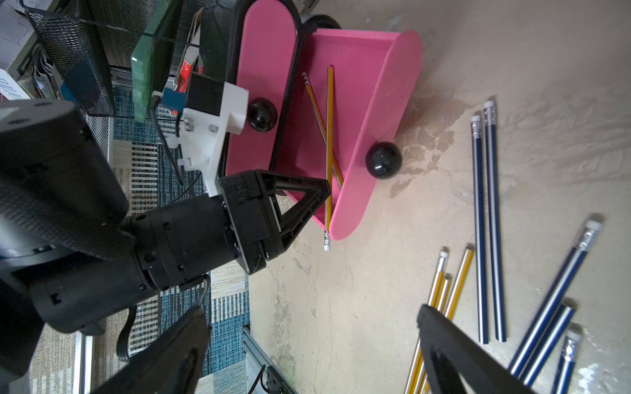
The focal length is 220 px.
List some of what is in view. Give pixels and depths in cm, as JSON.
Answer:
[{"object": "yellow pencil", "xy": [329, 136], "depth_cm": 25.7}, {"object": "open pink drawer", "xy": [362, 61], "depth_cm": 22.6}]

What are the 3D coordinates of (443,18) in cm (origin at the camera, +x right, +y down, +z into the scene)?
(13.6, -16.9, 22.7)

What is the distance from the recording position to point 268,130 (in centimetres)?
23.9

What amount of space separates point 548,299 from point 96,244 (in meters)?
0.300

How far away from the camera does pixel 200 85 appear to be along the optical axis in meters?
0.176

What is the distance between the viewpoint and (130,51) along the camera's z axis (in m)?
0.533

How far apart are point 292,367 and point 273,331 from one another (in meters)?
0.102

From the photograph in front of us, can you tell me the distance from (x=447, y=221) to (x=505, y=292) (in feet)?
0.228

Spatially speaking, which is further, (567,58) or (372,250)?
(372,250)

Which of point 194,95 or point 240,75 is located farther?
point 240,75

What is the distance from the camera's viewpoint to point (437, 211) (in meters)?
0.234

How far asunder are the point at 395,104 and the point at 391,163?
48 millimetres

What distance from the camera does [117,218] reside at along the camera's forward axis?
12.6 centimetres

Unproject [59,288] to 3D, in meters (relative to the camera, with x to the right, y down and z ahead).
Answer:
(-0.139, 0.048, 0.122)

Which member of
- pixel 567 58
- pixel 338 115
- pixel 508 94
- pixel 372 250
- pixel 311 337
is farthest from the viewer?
pixel 311 337

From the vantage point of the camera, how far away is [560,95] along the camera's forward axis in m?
0.162

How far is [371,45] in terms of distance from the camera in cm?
19.7

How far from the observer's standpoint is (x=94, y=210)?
0.374 feet
